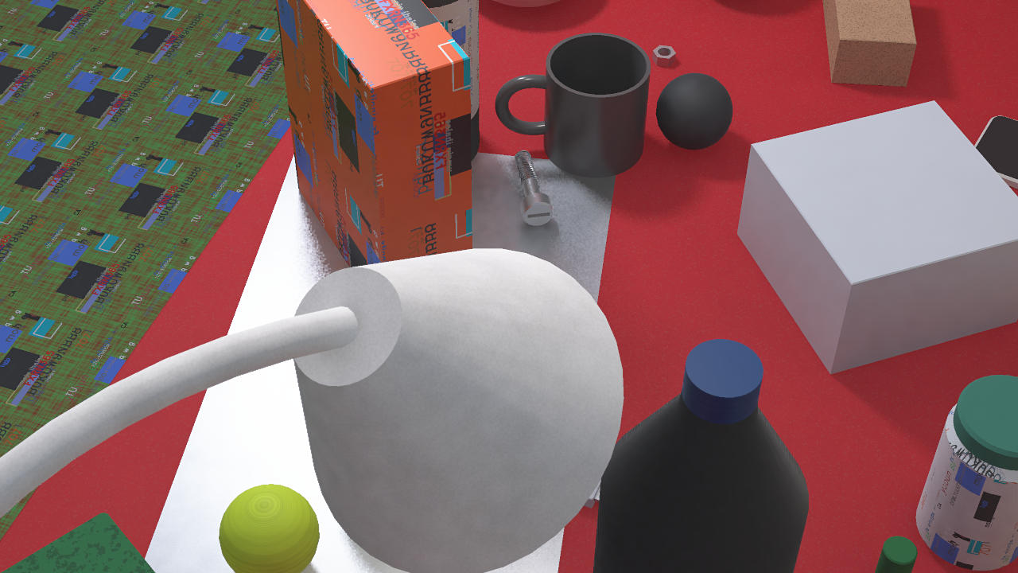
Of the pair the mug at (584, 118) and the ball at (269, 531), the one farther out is the mug.
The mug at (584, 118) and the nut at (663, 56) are 15.8 centimeters apart.
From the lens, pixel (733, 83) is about 121.9 centimeters away.
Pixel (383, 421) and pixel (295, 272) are 58.8 centimeters apart.
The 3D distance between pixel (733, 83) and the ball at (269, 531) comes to 56.1 centimeters.
